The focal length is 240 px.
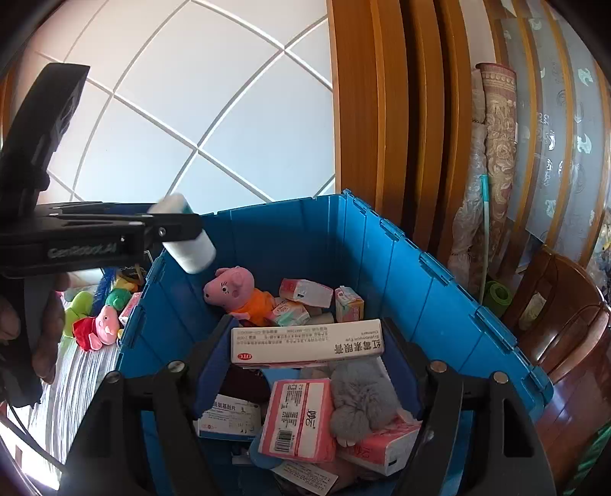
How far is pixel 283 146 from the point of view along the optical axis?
27.06 inches

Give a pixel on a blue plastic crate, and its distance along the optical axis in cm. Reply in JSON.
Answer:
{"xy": [420, 290], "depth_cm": 30.0}

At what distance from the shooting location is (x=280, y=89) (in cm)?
58.3

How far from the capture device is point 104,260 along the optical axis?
0.249 ft

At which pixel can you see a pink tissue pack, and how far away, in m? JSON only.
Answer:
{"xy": [298, 418], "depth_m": 0.244}

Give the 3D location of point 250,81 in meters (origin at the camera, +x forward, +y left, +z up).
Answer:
(0.553, 0.166, 0.538)

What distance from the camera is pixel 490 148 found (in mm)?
639

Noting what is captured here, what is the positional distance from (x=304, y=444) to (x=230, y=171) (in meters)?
0.737

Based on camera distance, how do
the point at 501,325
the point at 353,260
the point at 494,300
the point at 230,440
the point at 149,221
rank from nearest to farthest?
the point at 149,221
the point at 501,325
the point at 230,440
the point at 353,260
the point at 494,300

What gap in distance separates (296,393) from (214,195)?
66.5 cm

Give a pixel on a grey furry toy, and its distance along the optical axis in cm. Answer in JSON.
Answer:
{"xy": [363, 397], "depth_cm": 24.2}

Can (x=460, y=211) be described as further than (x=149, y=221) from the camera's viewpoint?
Yes

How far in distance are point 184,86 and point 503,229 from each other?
1.396 m

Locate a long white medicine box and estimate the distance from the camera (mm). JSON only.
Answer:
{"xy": [306, 343], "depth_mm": 100}

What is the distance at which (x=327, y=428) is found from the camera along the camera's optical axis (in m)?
0.229

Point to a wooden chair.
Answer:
(565,328)

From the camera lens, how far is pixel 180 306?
348mm

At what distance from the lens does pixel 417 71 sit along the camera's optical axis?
18.88 inches

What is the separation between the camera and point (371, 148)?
2.050 ft

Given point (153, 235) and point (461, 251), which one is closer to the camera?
point (153, 235)

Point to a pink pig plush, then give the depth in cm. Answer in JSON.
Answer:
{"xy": [237, 290], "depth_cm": 48.9}

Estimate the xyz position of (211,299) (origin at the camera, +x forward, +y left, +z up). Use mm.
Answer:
(469, 200, -87)

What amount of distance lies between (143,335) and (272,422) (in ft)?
0.634
